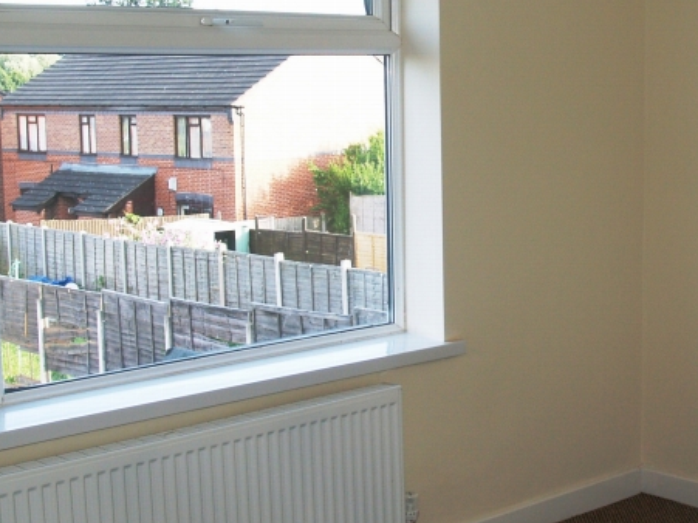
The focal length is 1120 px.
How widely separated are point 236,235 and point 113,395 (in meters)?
0.59

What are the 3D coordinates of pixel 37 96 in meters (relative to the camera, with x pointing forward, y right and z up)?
(3.04, -0.80, 0.43)

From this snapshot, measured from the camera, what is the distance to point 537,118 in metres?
3.73

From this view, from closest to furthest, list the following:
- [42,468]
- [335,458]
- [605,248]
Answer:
[42,468]
[335,458]
[605,248]

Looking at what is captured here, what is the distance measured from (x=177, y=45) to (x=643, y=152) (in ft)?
5.89

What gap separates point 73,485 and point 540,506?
5.62 feet

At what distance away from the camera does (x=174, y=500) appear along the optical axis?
302cm

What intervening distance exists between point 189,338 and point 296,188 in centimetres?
55

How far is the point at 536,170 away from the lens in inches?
148

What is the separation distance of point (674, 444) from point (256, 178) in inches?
74.1

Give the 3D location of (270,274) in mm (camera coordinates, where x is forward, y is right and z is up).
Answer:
(3490, -234, -39)

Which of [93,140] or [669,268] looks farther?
[669,268]

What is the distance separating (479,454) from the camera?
3723 millimetres

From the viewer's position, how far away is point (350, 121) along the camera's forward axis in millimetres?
3594

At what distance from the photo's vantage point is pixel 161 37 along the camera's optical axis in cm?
315

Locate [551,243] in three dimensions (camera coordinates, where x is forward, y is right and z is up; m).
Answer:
(3.82, 0.70, 0.06)

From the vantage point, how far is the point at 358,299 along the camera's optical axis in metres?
3.68

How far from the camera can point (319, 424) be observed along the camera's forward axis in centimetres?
327

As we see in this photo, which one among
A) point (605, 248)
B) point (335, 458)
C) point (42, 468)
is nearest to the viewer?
point (42, 468)

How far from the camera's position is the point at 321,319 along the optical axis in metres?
3.62

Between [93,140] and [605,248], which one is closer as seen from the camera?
[93,140]

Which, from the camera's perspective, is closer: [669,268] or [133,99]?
[133,99]

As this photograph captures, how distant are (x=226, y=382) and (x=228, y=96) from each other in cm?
83
